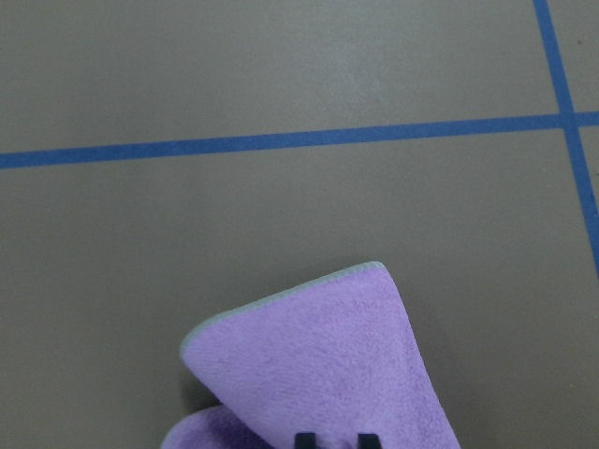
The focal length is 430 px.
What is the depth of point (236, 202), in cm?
26.7
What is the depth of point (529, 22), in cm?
29.9
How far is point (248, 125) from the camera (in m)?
0.28
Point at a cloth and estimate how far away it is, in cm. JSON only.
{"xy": [318, 366], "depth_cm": 19.2}
